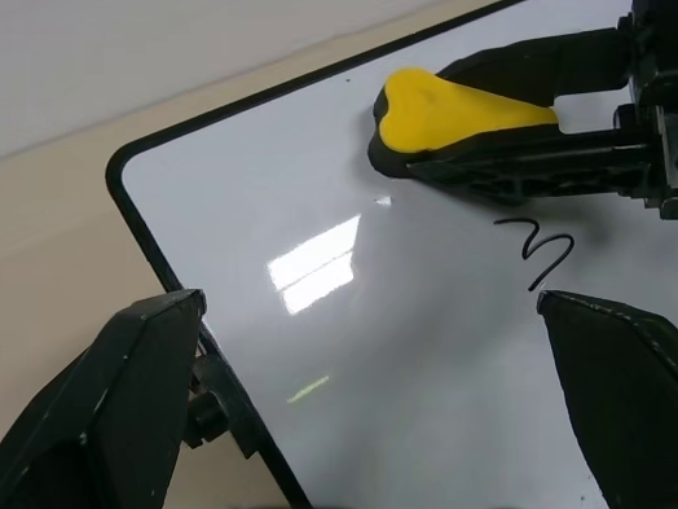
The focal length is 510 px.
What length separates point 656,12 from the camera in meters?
0.154

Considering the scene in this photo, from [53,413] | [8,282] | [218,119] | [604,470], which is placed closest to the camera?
[53,413]

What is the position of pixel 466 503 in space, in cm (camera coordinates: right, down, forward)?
(4.1, 8.0, 16.1)

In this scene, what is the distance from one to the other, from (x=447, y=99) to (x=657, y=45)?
0.063 metres

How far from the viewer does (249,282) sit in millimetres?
164

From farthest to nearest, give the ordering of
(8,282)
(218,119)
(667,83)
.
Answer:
(8,282)
(218,119)
(667,83)

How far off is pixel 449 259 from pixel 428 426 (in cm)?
6.0

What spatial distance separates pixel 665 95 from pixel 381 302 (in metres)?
0.105

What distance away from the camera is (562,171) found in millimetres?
163

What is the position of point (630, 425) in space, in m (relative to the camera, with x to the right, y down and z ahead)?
(0.044, 0.026, 0.076)

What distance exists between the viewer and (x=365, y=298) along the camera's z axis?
0.174 meters

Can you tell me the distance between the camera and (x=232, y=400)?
0.486 feet

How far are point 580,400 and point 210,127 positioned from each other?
14.1cm

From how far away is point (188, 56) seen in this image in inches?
16.26

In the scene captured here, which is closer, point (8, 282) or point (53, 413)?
point (53, 413)

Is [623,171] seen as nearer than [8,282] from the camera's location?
Yes

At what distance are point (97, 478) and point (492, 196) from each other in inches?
6.86

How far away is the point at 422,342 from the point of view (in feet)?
0.572

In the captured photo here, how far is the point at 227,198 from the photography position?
17.1 centimetres

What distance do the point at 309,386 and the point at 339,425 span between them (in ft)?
0.050

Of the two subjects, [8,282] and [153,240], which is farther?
[8,282]

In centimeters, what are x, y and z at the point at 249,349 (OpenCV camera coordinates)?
(-2.8, 2.9, 15.8)

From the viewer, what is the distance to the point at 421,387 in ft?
0.555
